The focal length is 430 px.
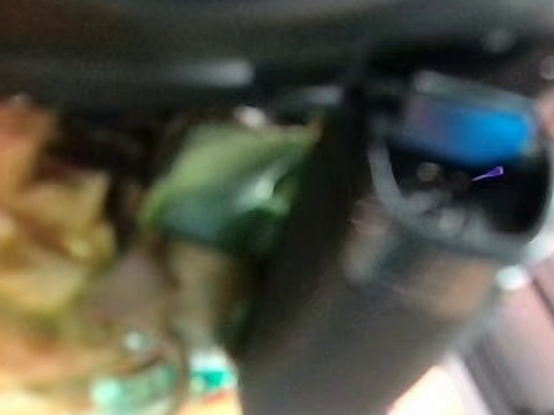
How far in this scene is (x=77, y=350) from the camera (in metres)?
0.083

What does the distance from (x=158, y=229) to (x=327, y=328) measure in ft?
0.123

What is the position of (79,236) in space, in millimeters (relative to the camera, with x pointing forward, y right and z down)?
(80, -38, 5)

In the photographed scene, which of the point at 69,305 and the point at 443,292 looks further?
the point at 69,305

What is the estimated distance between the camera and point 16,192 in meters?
0.077

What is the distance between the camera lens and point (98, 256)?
0.080 meters

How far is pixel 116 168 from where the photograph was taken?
0.257 ft

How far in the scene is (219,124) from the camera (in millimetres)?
71

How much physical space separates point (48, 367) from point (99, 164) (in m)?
0.044

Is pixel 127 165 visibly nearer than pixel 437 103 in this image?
No

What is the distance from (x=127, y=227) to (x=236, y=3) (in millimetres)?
46

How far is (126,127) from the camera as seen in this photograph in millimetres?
76

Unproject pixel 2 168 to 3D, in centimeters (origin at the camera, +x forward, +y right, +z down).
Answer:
(7.6, -5.0, -0.7)

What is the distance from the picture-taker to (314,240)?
0.061 m

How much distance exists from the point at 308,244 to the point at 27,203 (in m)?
0.054

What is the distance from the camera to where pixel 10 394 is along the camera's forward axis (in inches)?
3.21

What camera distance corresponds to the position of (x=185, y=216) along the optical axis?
7.9 centimetres

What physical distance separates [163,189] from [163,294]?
20 mm

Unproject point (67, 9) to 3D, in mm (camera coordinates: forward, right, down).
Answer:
(48, -23, -21)

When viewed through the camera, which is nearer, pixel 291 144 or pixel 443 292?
pixel 443 292
